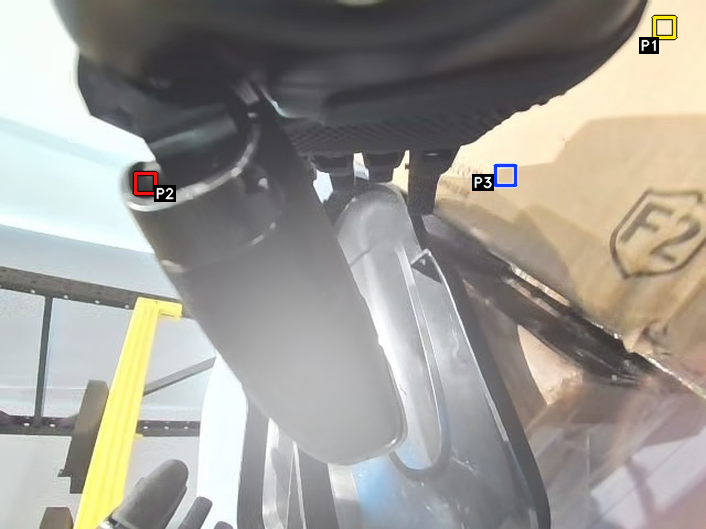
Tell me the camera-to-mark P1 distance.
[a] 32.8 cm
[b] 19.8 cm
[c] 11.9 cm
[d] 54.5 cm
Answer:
c
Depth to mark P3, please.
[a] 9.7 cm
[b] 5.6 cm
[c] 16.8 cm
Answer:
c
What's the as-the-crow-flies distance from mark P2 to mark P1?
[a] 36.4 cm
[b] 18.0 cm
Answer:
b
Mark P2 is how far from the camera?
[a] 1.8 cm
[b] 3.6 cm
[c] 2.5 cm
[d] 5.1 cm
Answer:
d
